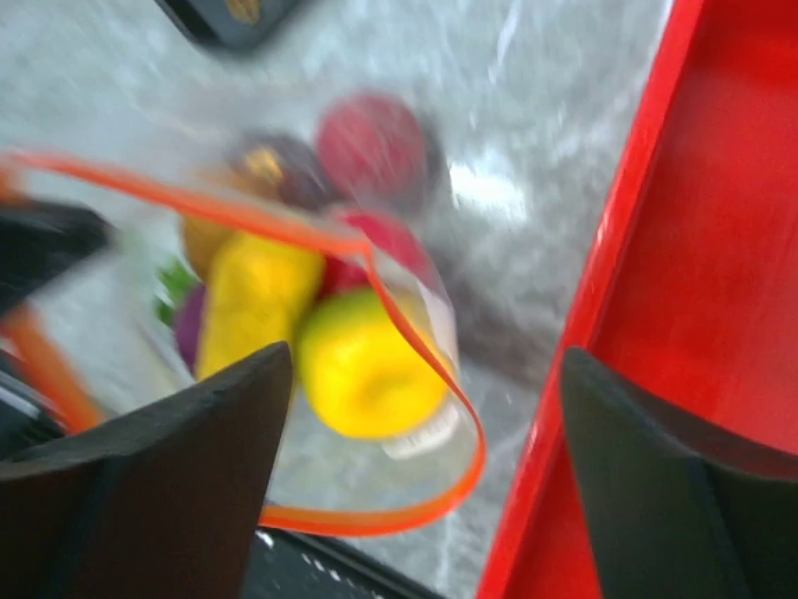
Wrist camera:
The off-center distance of the red tray seen at (726, 294) from the gripper centerline is 18 centimeters to the right.
To be level with the red tray seen at (726, 294), the gripper must still advance 13 centimeters.
